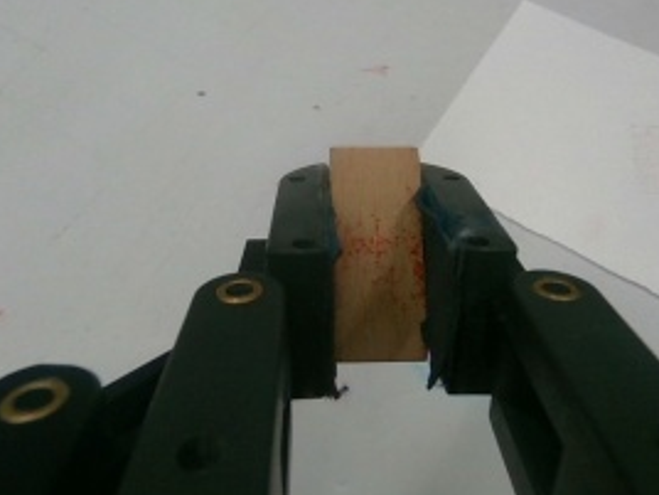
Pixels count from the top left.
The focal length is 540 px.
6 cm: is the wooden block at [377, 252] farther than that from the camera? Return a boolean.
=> true
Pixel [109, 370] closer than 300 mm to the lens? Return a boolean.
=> true
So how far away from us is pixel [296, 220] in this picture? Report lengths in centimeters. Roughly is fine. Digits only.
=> 9
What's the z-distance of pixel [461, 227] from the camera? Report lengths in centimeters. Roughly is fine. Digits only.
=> 9
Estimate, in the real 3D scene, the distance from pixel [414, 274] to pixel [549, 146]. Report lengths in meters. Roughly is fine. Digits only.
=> 0.15
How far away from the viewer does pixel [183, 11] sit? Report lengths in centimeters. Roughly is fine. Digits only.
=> 27
